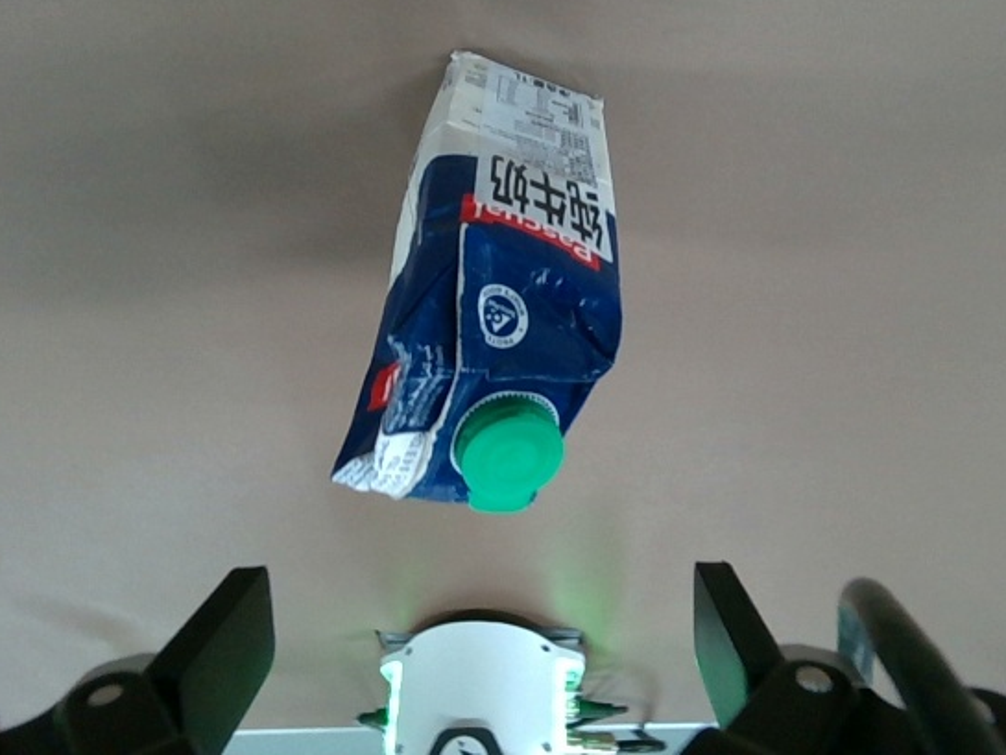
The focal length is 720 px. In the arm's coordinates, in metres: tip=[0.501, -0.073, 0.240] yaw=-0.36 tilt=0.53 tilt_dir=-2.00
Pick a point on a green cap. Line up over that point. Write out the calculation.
Green cap: pixel (512, 440)
Where the gripper would land: (495, 435)
Error right in the image ≈ 0.005 m
Error up in the image ≈ -0.004 m
Image right, in the arm's axes = (cos(yaw), sin(yaw)) = (cos(-0.36), sin(-0.36)) = (0.936, -0.352)
Image up, in the arm's axes = (-sin(yaw), cos(yaw)) = (0.352, 0.936)
Move = error right · image right + error up · image up = 0.005 · (0.936, -0.352) + (-0.004) · (0.352, 0.936) = (0.003, -0.006) m
New position = tip + move = (0.501, -0.073) + (0.003, -0.006) = (0.504, -0.079) m
Length of the move = √(0.003² + (-0.006)²) = 0.007 m
Lined up before moving (within 0.02 m)? 0.007 < 0.02, so yes
